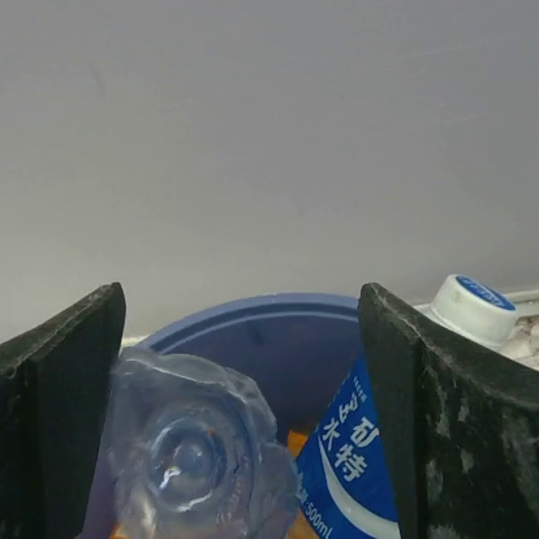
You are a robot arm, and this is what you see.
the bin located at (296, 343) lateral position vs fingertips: right by 25 mm
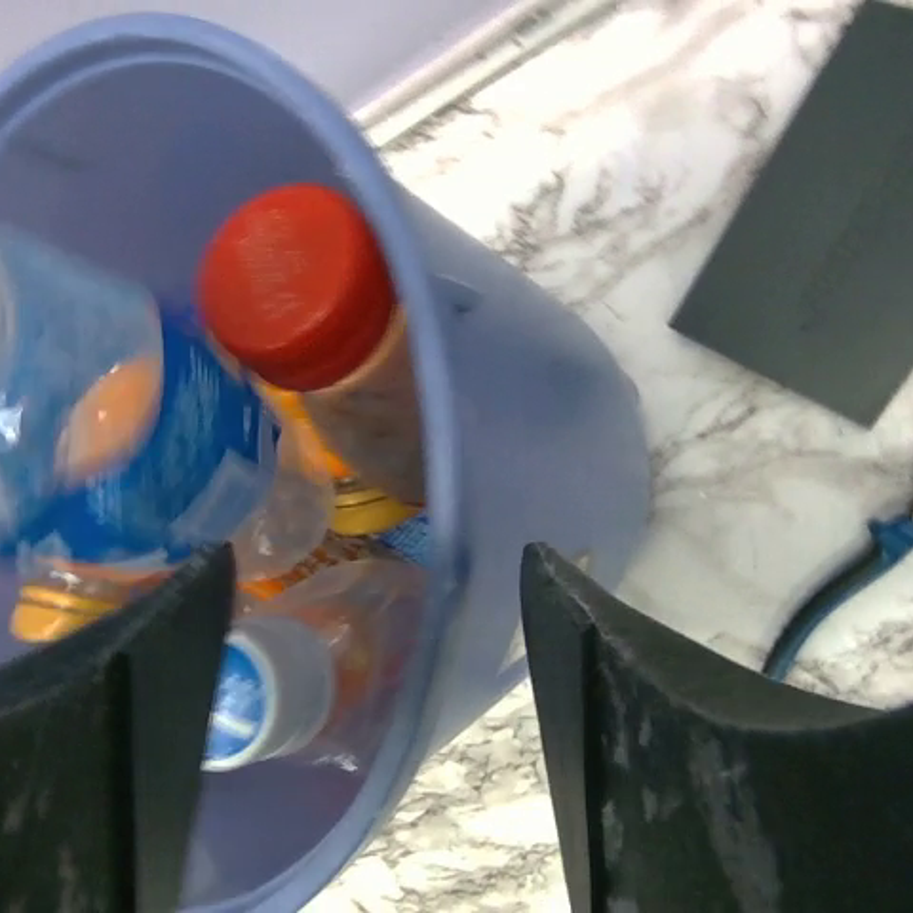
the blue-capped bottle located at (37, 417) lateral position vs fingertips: left by 73 mm
